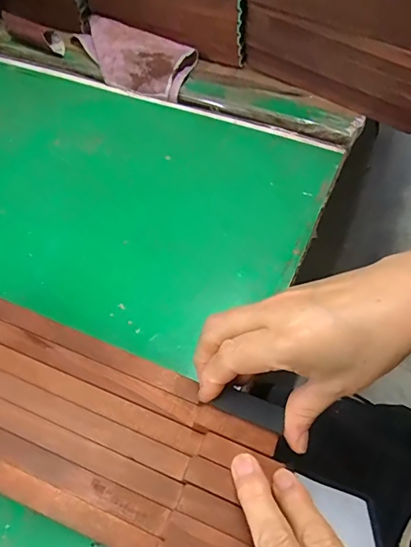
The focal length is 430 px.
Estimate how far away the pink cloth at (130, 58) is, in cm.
61.0
